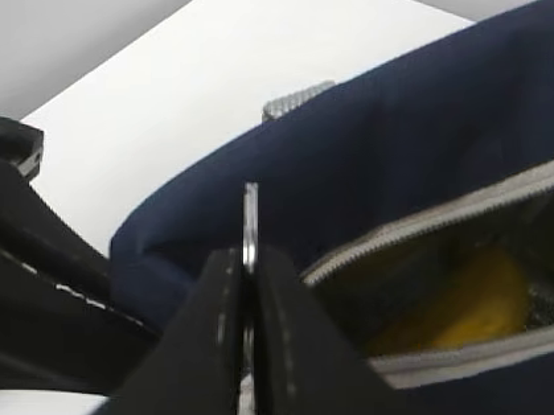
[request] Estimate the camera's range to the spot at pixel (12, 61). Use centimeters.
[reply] 67.1 cm
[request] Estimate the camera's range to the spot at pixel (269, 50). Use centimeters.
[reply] 62.9 cm
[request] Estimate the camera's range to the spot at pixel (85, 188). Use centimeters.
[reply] 58.5 cm
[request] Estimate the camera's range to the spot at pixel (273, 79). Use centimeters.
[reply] 59.9 cm
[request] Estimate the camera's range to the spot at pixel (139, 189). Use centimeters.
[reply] 56.1 cm
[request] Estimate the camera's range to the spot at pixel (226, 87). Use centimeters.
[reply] 61.2 cm
